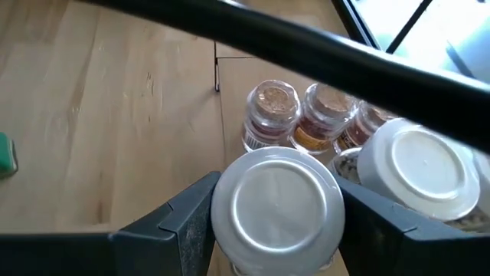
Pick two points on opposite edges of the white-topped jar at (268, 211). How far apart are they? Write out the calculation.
Physical size ≈ 4.4 cm
Endpoints: (210, 211), (344, 211)
Size in pixels = 344 − 210 = 134 px
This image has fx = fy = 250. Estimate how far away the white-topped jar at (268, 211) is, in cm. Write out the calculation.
Depth = focal length × physical size ÷ size in pixels = 250 × 4.4 ÷ 134 = 8.2 cm
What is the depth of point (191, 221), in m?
0.066
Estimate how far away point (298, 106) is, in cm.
17.6
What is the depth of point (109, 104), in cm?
27.5
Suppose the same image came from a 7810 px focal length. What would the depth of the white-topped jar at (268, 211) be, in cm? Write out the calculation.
Depth = focal length × physical size ÷ size in pixels = 7810 × 4.4 ÷ 134 = 256.4 cm
